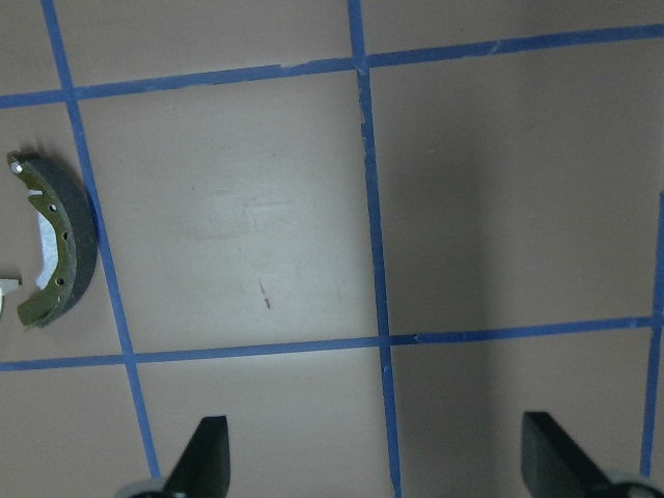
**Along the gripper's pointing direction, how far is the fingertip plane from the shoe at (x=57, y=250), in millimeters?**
255

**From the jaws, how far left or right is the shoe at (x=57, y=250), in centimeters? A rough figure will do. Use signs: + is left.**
25

